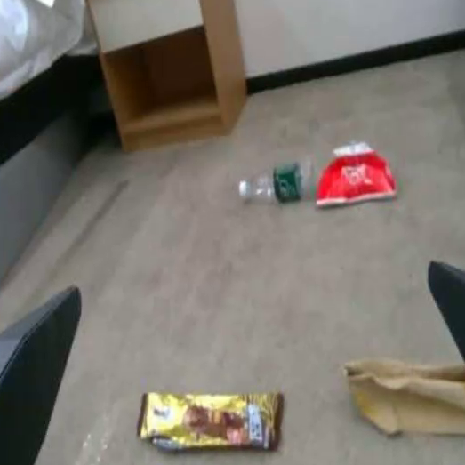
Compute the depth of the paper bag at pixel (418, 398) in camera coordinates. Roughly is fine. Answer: 20 inches
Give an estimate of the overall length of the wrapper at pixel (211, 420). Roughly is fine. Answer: 8 inches
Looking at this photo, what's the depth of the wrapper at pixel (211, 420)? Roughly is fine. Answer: 24 inches
